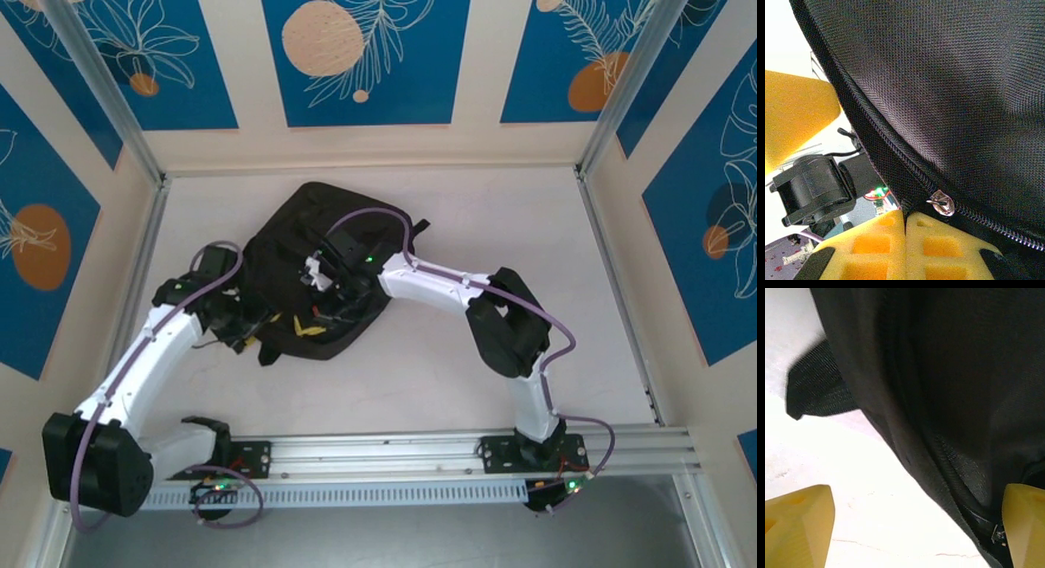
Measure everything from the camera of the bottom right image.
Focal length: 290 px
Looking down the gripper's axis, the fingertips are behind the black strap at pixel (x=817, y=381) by 3.7 inches.
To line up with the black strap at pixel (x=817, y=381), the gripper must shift left.
